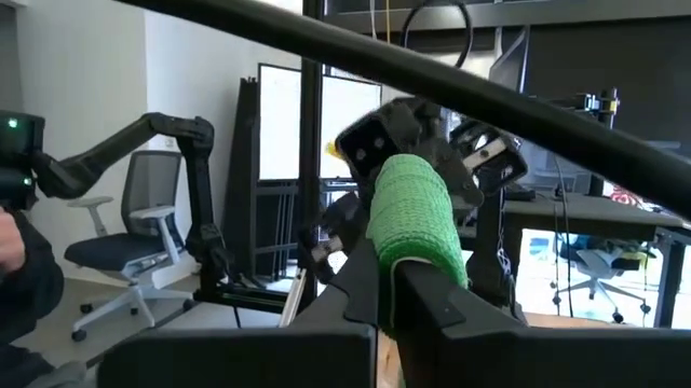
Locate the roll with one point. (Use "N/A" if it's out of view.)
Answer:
(416, 221)
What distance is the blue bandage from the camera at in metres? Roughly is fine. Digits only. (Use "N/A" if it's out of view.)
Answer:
N/A
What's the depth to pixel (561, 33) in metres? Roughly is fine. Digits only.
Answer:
3.2
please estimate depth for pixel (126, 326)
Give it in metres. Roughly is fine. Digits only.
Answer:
2.1
